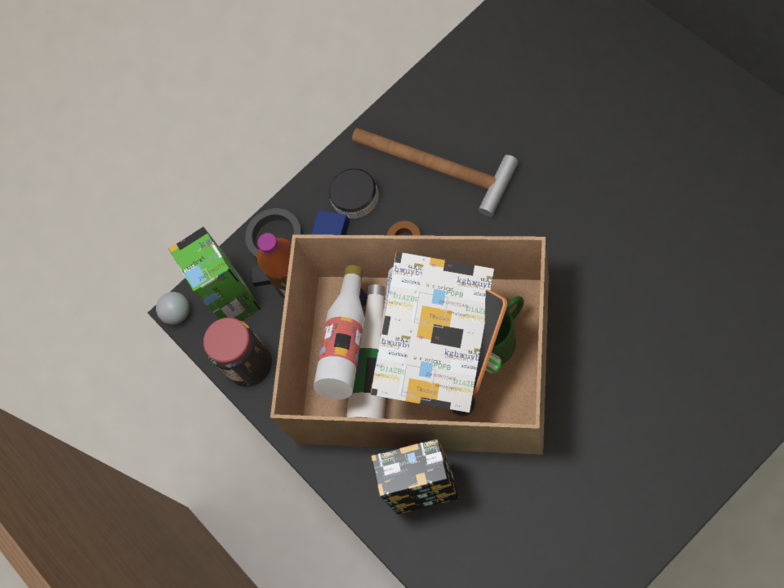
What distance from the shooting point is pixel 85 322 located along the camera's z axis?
2901 mm

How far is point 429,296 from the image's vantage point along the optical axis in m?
1.653

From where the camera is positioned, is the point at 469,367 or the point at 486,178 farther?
the point at 486,178

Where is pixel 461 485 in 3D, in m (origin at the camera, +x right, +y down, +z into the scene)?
(0.110, 0.303, 1.719)

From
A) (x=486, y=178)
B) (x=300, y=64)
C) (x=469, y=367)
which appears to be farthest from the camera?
(x=300, y=64)

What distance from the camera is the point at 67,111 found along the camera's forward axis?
315.6 centimetres

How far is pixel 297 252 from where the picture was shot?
174.7cm

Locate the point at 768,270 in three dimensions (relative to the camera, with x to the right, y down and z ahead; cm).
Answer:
(61.1, -3.8, 176.3)

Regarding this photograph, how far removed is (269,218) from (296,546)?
3.250 feet

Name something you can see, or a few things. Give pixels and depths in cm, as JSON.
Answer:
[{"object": "box", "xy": [213, 276], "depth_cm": 171.4}, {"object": "can", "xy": [354, 193], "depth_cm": 189.7}]

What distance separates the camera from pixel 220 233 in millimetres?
2931

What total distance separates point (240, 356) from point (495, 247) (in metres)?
0.436

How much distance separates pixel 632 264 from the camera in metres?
1.805

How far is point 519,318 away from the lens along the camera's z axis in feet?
5.904

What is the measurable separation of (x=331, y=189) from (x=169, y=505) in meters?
0.950

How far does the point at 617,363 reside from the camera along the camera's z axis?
1.748 metres

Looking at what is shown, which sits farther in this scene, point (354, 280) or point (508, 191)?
point (508, 191)

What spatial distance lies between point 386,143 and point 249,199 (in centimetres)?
108.8
